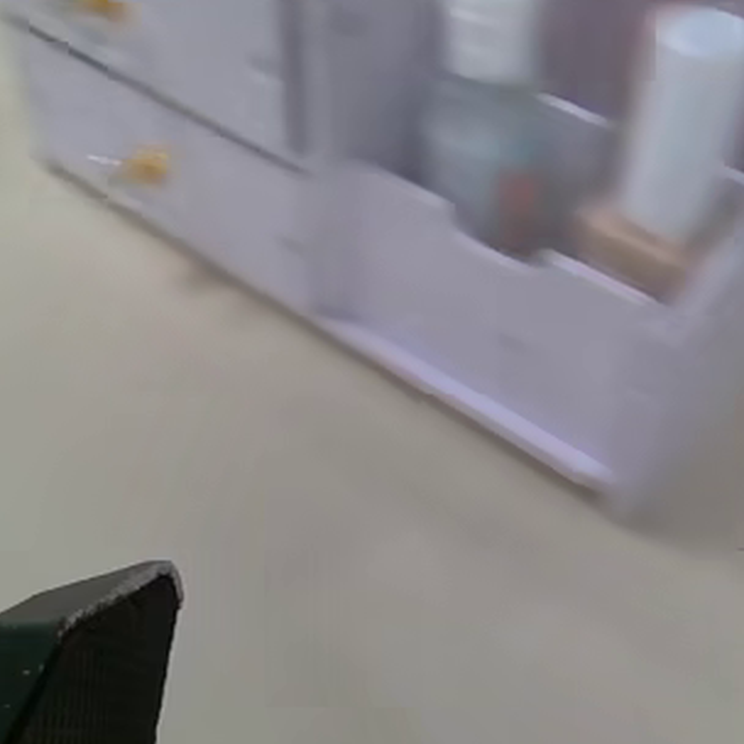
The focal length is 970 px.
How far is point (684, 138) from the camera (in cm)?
21.6
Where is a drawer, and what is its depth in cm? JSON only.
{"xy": [184, 15], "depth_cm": 26.4}
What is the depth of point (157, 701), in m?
0.093
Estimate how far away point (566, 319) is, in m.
0.246
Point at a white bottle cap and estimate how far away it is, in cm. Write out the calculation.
Pixel: (495, 8)
Edge pixels: (447, 22), (540, 31)
Span in pixels = √((540 - 447)² + (31 - 22)²) = 93 px
Actual span ≈ 2.3 cm
Distance from the camera = focal length × actual span / span in pixels = 970 × 2.3 / 93 = 24.0 cm
